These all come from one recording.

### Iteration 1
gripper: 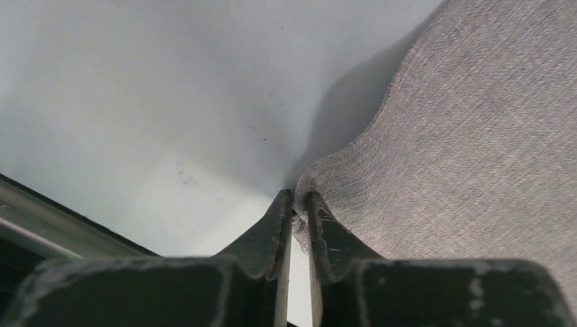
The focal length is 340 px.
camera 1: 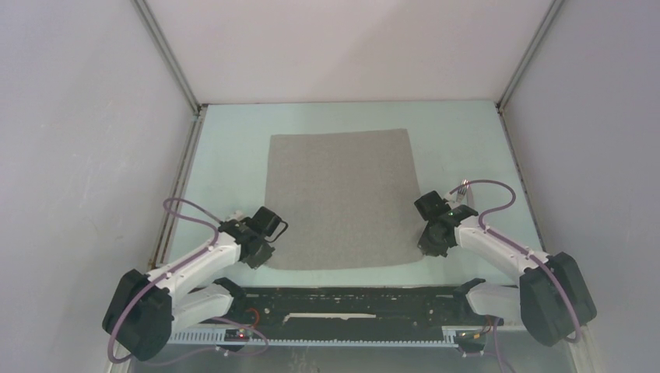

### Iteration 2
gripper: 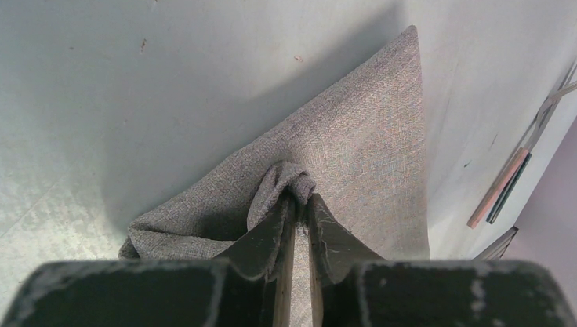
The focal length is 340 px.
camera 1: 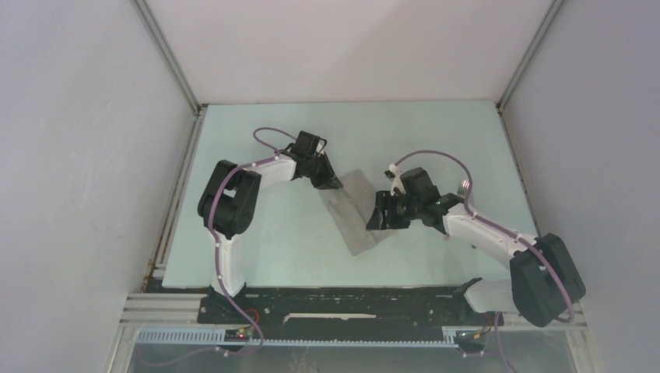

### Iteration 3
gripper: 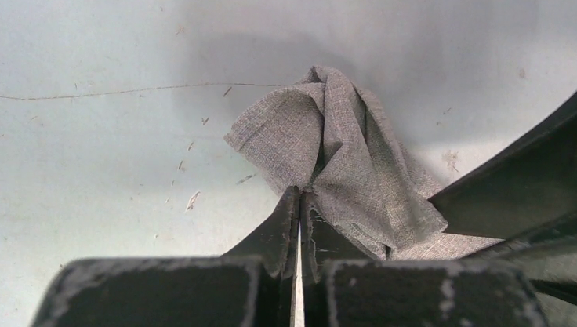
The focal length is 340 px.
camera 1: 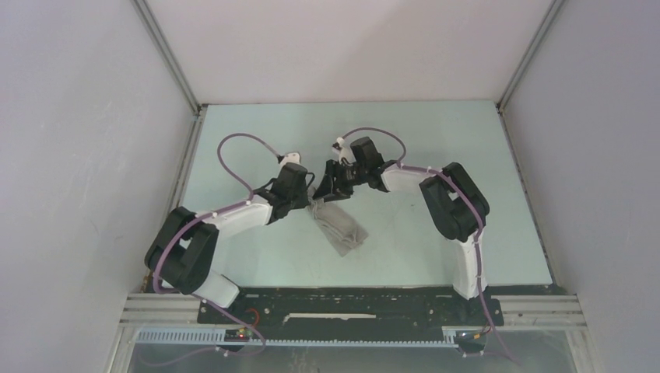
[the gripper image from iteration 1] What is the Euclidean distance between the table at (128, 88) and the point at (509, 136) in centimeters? 15.4 centimeters
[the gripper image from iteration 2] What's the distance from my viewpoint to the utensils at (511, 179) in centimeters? 43.5 centimeters
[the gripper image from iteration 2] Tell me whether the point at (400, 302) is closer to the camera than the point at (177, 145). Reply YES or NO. YES
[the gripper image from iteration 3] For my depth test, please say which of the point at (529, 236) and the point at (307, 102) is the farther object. the point at (307, 102)
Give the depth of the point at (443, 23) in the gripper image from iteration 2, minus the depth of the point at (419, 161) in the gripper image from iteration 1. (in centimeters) 3.8 centimeters
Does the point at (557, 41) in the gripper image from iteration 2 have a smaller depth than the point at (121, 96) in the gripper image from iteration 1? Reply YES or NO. NO
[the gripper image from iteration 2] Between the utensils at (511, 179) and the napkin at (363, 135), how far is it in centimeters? 37.7 centimeters
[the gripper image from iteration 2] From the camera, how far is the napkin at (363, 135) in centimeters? 16.6 centimeters
